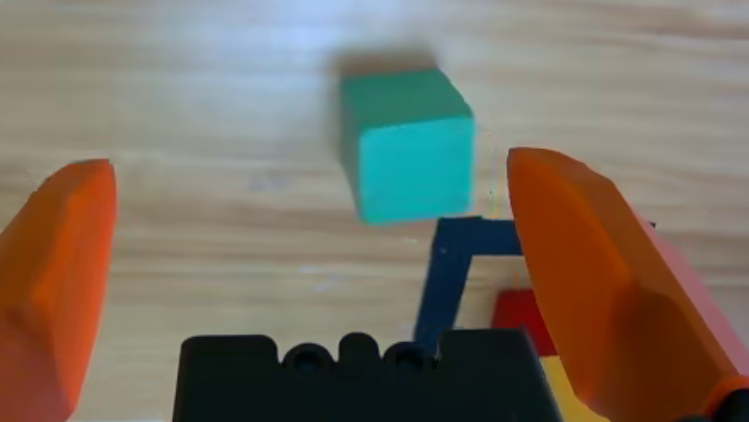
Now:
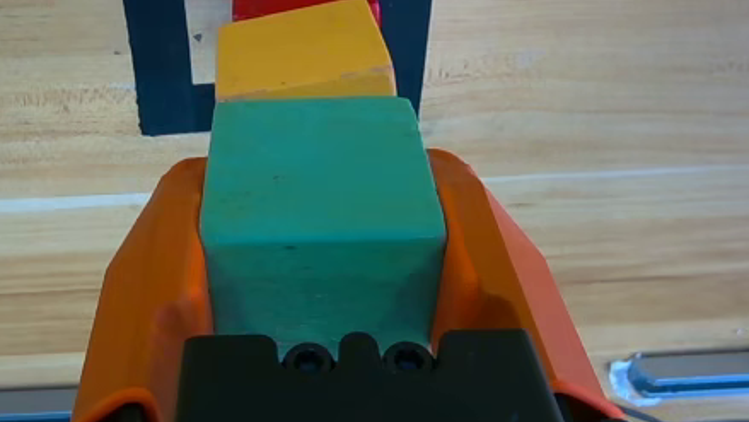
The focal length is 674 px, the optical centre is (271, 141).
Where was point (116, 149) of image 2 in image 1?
hidden
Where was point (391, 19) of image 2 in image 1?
hidden
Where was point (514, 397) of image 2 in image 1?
on the gripper
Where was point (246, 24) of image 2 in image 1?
[550, 367]
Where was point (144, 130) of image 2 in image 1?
hidden
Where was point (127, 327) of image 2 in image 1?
on the gripper
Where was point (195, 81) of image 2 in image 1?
hidden
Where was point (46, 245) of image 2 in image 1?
out of view
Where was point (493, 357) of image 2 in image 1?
on the gripper
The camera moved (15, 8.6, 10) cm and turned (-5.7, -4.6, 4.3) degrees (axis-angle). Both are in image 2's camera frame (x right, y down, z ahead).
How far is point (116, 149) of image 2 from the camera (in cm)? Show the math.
Same point in image 1: hidden, so can't triangulate
Depth: about 25.1 cm
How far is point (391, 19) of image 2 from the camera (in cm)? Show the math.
Same point in image 1: hidden, so can't triangulate
Depth: about 22.6 cm
